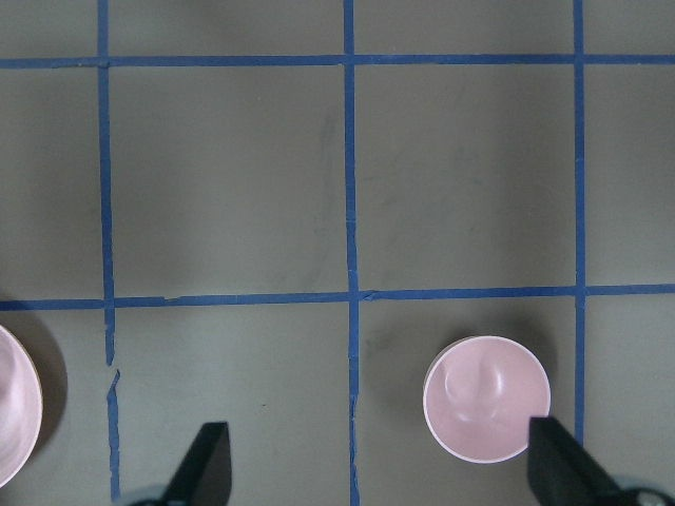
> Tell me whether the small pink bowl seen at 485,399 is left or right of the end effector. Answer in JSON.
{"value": "right"}
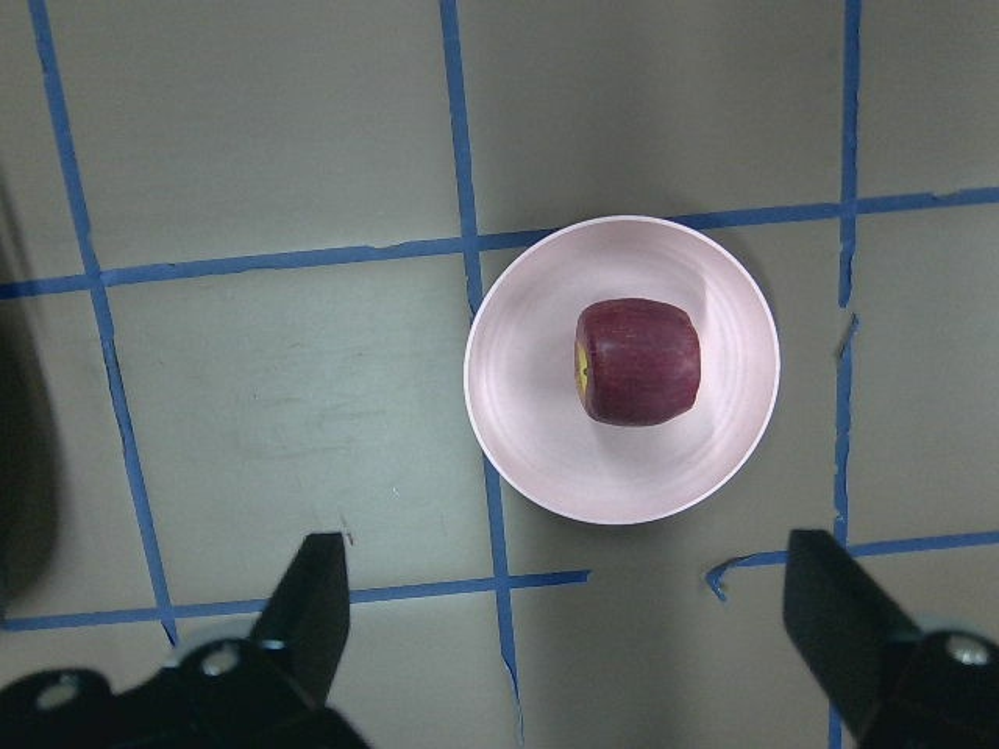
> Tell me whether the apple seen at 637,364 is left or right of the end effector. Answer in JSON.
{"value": "right"}
